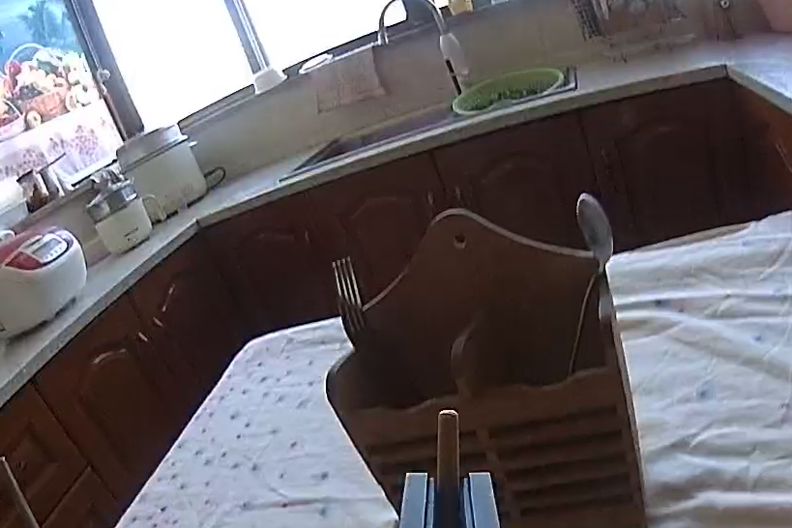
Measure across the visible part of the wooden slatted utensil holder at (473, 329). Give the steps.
True size: about 14.8 cm
Edges: (327, 385), (624, 365)
Size in pixels = sqrt((624 - 327)^2 + (385 - 365)^2) = 298 px
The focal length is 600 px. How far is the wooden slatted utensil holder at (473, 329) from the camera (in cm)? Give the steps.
Depth = focal length * true size / size in pixels = 600 * 14.8 / 298 = 29.8 cm
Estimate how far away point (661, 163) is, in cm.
123.0
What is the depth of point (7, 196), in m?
1.473
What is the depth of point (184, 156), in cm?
182.0
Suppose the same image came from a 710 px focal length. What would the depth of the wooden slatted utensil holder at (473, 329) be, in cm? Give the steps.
Depth = focal length * true size / size in pixels = 710 * 14.8 / 298 = 35.3 cm
